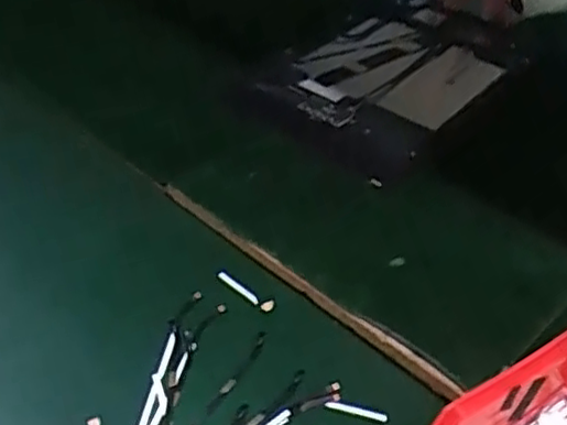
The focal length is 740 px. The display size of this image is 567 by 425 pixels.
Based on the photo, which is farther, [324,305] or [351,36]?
[351,36]

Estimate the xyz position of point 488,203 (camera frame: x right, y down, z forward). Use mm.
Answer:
(126, -6, 448)

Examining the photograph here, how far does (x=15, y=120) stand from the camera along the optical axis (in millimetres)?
594

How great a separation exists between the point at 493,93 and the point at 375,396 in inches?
10.23

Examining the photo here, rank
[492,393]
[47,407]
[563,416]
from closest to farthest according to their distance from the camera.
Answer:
[492,393]
[563,416]
[47,407]

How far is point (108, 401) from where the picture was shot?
79.3 centimetres

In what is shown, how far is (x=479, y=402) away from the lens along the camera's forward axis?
0.980ft

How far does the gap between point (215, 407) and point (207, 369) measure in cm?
2.4

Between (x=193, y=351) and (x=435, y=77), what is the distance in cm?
28.2

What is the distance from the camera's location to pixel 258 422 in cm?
36.4

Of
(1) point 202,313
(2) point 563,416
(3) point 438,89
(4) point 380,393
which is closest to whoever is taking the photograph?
(2) point 563,416

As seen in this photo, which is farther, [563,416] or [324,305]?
[324,305]

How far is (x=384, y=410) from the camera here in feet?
1.222

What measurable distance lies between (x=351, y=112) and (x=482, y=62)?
0.427 ft

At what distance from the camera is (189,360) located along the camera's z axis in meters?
0.392

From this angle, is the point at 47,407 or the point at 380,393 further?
the point at 47,407

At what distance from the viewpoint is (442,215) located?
17.04 inches

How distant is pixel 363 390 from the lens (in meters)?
0.379

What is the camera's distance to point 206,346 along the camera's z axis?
1.315 feet

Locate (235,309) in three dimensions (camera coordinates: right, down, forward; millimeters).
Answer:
(-27, 55, 416)

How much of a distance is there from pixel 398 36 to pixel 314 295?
0.251 metres

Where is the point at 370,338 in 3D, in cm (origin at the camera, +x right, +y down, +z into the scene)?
(4.7, 6.8, 39.3)

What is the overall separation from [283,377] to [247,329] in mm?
37
